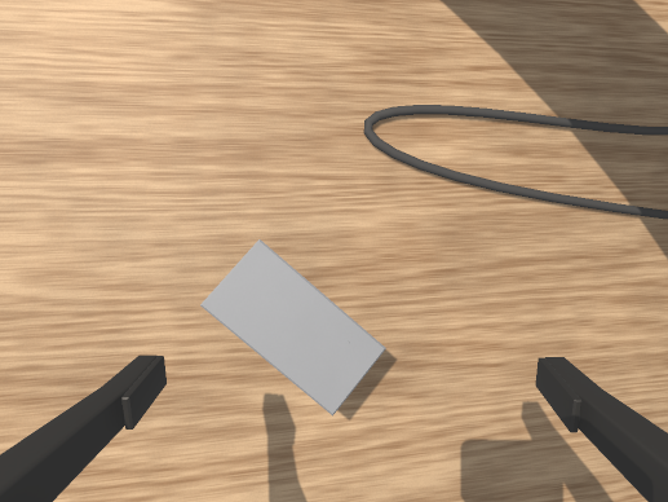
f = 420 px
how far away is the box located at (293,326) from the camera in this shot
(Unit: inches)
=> The depth is 7.2 inches.
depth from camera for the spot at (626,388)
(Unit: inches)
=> It's roughly 9.1 inches from the lens.
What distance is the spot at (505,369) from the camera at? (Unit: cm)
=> About 22.1 centimetres.
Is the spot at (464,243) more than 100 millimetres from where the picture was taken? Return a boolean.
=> True
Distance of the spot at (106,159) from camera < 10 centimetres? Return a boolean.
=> False
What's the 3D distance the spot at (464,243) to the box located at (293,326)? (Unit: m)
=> ~0.100 metres
